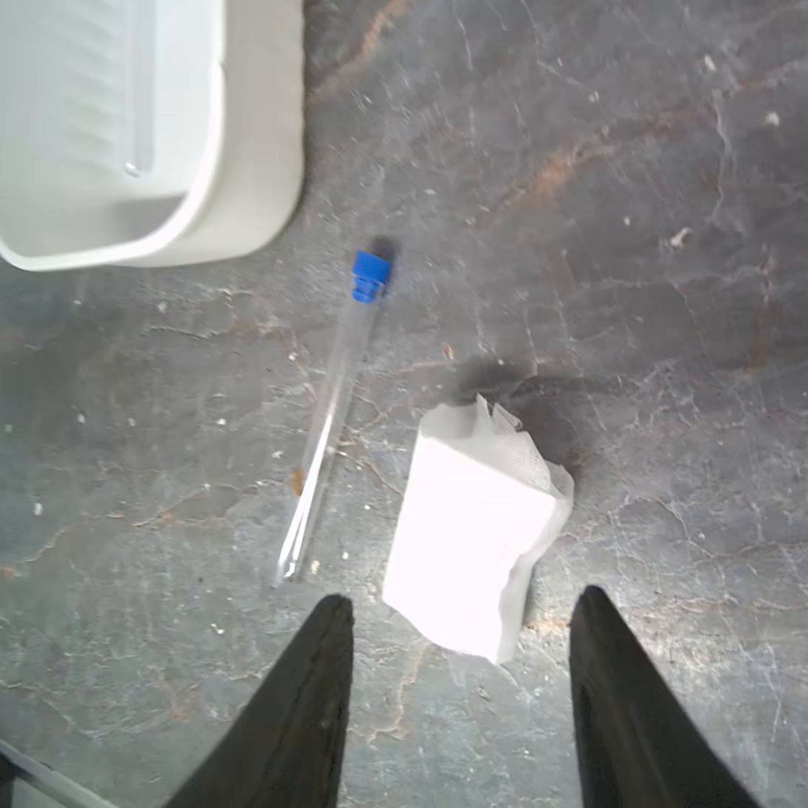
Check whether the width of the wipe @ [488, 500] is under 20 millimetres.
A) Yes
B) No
B
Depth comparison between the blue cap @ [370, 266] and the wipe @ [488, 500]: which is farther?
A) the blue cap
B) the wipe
A
